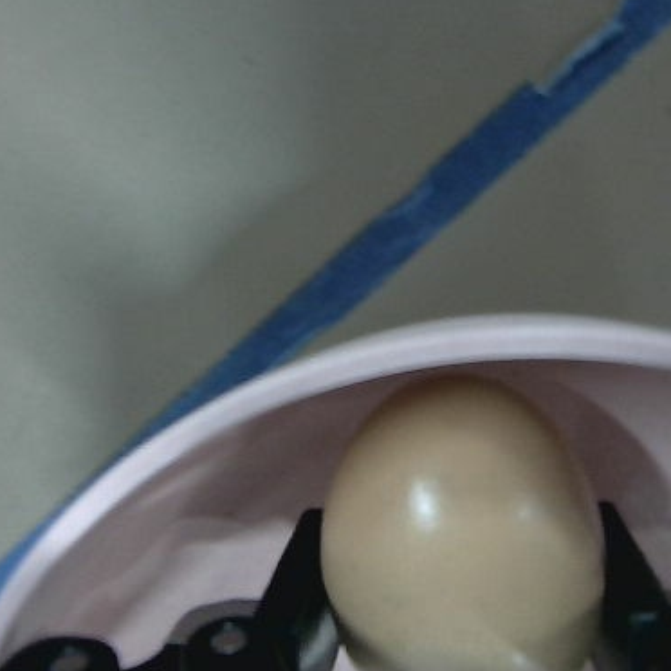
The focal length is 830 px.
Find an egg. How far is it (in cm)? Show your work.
Location: (460, 522)
Edges: (323, 530), (601, 530)
Size in pixels = 601 - 323 = 278 px
Physical size: about 4.3 cm
Depth = focal length * physical size / size in pixels = 830 * 4.3 / 278 = 12.8 cm
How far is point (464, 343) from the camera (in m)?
0.160
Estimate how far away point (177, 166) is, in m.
0.150
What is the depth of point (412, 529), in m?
0.123
